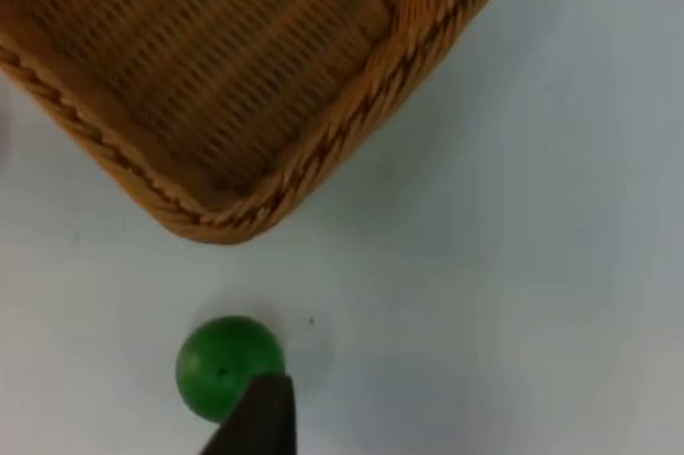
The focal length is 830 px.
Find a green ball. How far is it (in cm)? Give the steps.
Pixel: (233, 349)
Edge pixels: (182, 396), (267, 330)
Size in pixels = √((267 − 182)² + (396 − 330)²) = 108 px
Physical size ≈ 4.2 cm
Depth = focal length × physical size ÷ size in pixels = 830 × 4.2 ÷ 108 = 32.3 cm
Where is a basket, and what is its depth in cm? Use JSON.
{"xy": [218, 19], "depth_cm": 38.7}
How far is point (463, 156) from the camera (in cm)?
38.4
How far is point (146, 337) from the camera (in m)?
0.364
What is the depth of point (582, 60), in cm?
39.7
